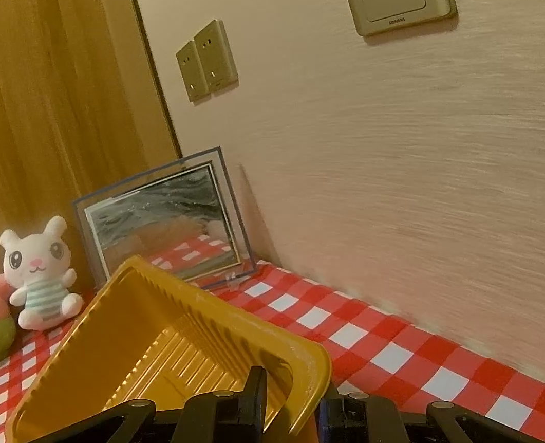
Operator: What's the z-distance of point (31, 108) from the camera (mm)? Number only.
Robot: 579
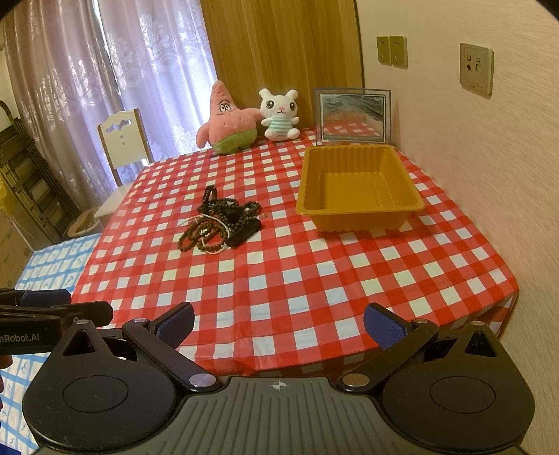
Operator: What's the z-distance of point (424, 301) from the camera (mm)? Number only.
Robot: 328
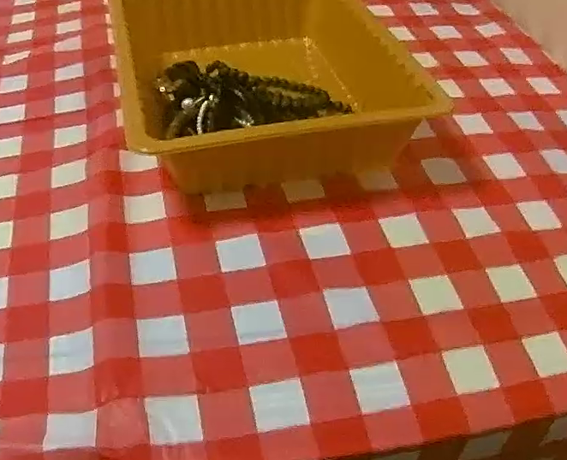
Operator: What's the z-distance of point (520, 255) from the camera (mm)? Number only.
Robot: 417
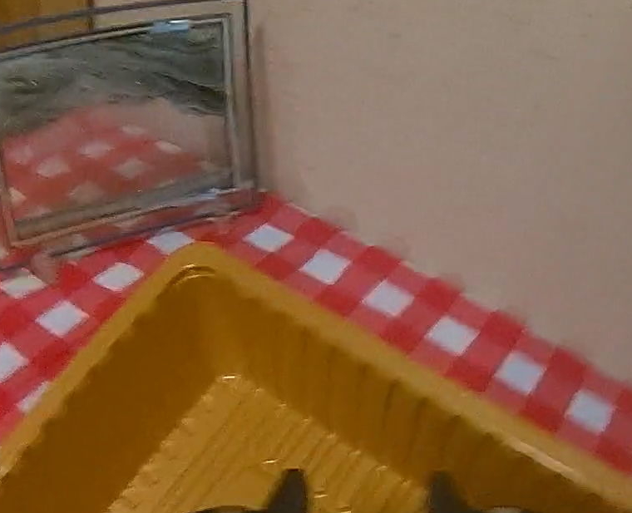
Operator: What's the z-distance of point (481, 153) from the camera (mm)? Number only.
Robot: 417
